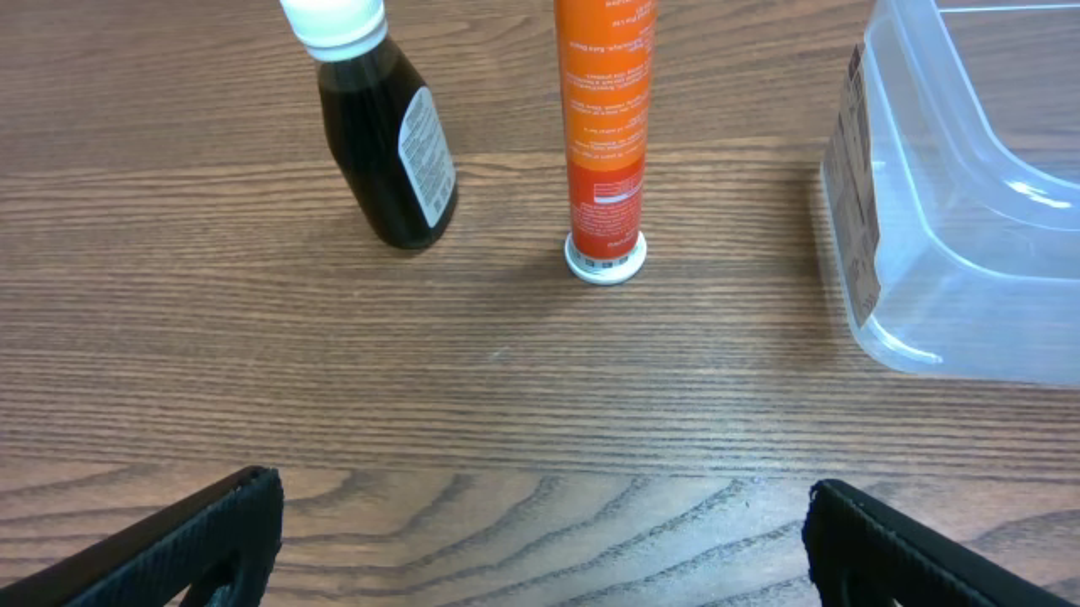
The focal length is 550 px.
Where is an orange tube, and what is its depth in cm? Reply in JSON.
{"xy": [604, 137], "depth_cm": 16.7}
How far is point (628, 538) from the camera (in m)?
0.176
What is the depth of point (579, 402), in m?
0.203
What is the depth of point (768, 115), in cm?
27.3
